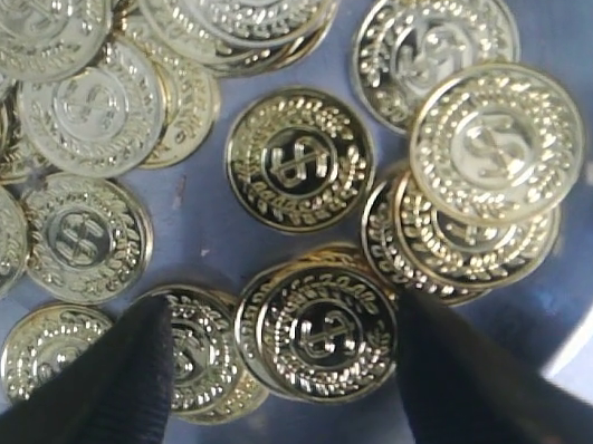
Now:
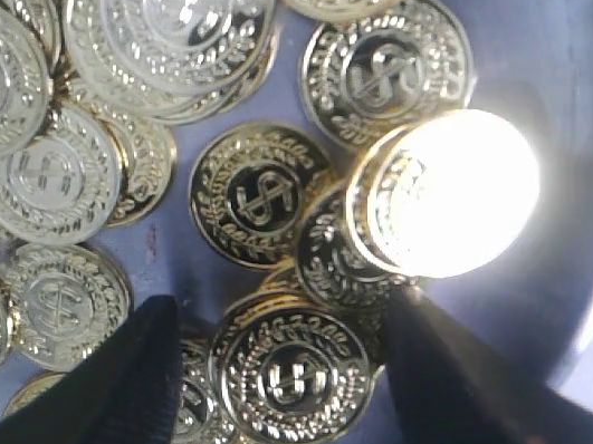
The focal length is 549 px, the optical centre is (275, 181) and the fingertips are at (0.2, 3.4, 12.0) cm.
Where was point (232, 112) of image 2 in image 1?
[281, 73]
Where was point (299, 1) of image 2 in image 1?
out of view
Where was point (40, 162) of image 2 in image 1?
[87, 93]
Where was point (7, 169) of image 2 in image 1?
[53, 94]
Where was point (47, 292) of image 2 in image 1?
[70, 223]
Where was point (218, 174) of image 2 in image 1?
[257, 132]
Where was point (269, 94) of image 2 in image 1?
[319, 61]
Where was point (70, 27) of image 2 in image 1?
out of view
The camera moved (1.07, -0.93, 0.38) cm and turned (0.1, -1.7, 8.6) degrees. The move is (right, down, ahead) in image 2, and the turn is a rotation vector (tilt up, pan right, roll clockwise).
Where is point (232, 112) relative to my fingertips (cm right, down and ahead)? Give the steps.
Same point in image 1: (281, 73)
Lens distortion: small
Without the rotation = (281, 73) rotated by (-0.1, 1.7, -8.6) degrees = (281, 73)
Disparity in x = 281 − 232 = 49 px
Pixels from centre = 281 − 275 = 6 px
Depth = (focal length × move right − pixels from centre × move ahead) / disparity = (549 × 1.07 − 6 × 0.38) / 49 = (587.43 − 2.28) / 49 = 585.15 / 49 = 11.9 cm
Right of the camera = (x − centre x) × depth / focal length = (232 − 275) × 11.9 / 549 = -0.9 cm
Down from the camera = (y − centre y) × depth / focal length = (112 − 181) × 11.9 / 549 = -1.5 cm
Offset = (right, down, depth) − fingertips = (-0.9, -1.5, 11.9) − (0.2, 3.4, 12.0) = (-1.1, -4.9, -0.1) cm
Between the fingers? no
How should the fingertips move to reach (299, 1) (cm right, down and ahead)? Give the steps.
Same point in image 1: out of view, so can't triangulate
Depth by eye ≈ 10.8 cm
Right of the camera = (x − centre x) × depth / focal length = (299 − 275) × 10.8 / 549 = 0.5 cm
Down from the camera = (y − centre y) × depth / focal length = (1 − 181) × 10.8 / 549 = -3.5 cm
Offset = (right, down, depth) − fingertips = (0.5, -3.5, 10.8) − (0.2, 3.4, 12.0) = (0.3, -6.9, -1.2) cm
Between the fingers? no
